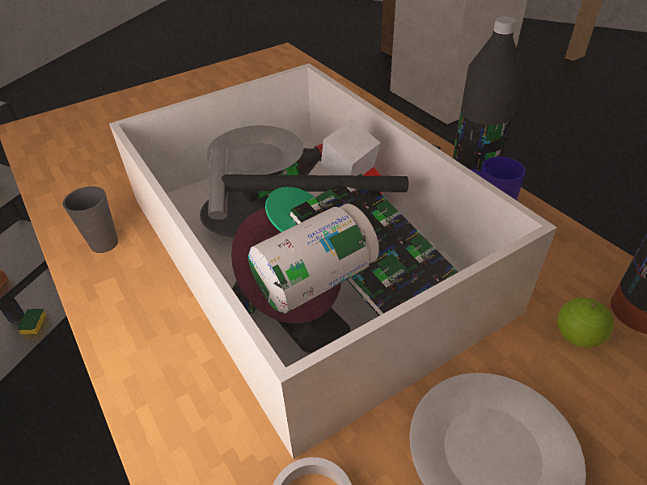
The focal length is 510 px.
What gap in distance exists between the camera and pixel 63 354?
5.421ft

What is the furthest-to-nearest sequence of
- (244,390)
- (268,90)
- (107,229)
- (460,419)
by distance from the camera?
(268,90), (107,229), (244,390), (460,419)

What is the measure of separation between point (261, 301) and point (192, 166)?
0.43 m

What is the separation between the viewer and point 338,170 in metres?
0.84

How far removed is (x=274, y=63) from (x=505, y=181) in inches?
32.73

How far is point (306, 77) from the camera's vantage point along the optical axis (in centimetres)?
102.1

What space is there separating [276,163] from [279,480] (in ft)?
1.61

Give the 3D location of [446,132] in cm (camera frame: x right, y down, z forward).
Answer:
(61.4, -55.3, 256.2)

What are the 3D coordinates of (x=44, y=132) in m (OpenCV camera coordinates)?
(-0.649, -0.257, 1.188)

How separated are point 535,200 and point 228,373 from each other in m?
0.64

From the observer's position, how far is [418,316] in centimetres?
57.6

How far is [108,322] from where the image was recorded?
773mm

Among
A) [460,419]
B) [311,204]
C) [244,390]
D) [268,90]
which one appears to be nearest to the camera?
[460,419]

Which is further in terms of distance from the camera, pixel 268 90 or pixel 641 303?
pixel 268 90

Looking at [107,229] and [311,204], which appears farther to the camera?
[107,229]

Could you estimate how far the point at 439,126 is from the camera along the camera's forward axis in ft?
8.54

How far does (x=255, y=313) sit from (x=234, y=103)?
1.387ft

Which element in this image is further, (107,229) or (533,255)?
(107,229)

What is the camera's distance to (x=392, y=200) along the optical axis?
0.93 m

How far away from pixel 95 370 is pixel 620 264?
0.82 m

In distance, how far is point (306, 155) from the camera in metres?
0.93

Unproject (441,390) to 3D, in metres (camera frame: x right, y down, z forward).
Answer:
(0.152, 0.189, 0.656)

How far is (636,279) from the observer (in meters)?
0.70
